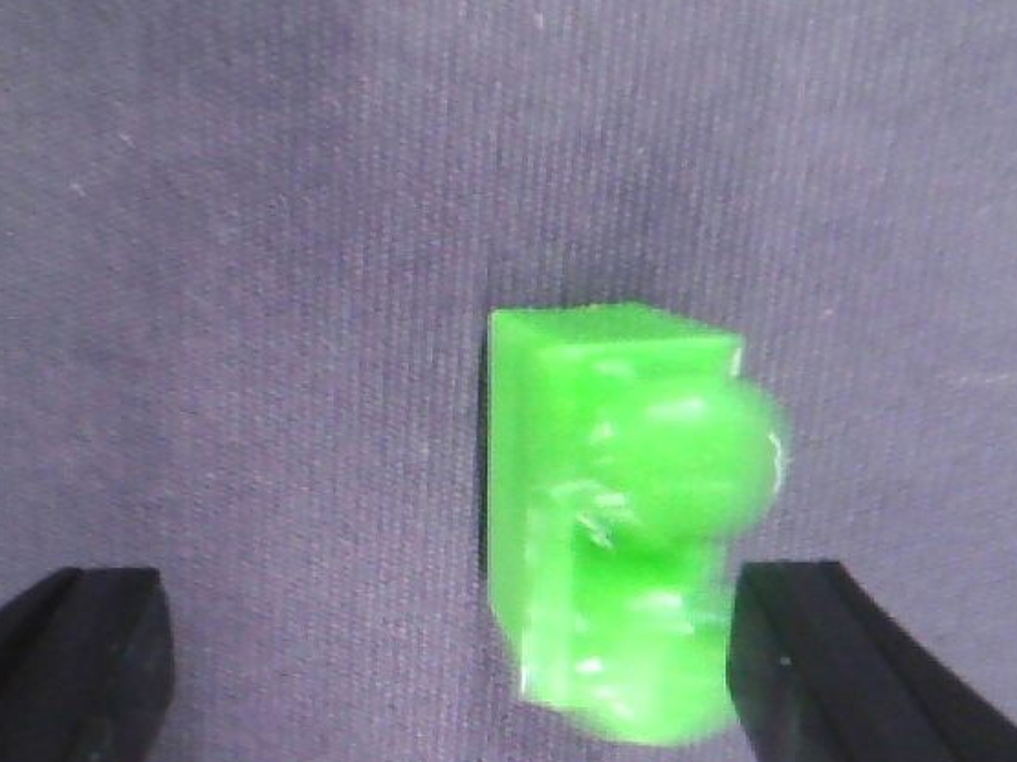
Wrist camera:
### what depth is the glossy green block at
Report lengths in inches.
5.4 inches

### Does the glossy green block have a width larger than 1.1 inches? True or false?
True

